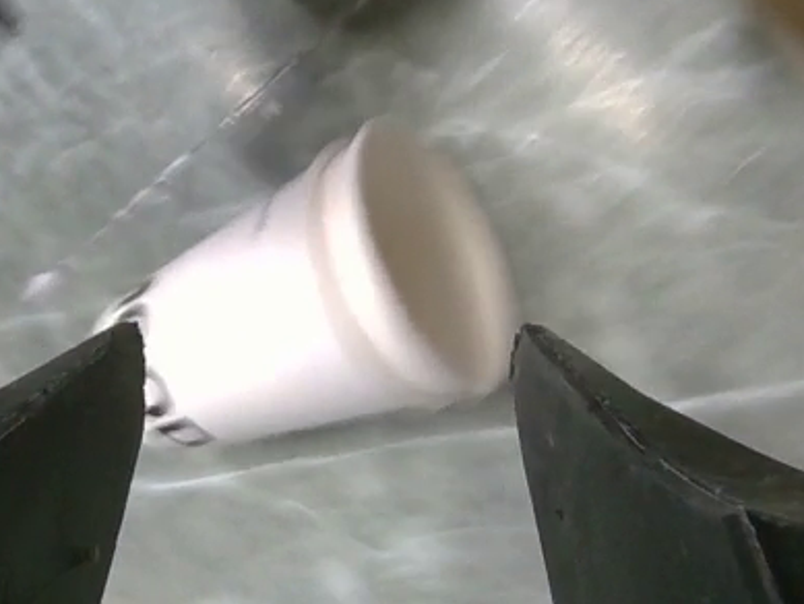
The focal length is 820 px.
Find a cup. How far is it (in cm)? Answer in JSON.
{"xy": [352, 298], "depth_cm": 21.7}
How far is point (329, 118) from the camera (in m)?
0.318
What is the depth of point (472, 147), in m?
0.295
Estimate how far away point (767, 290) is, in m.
0.256
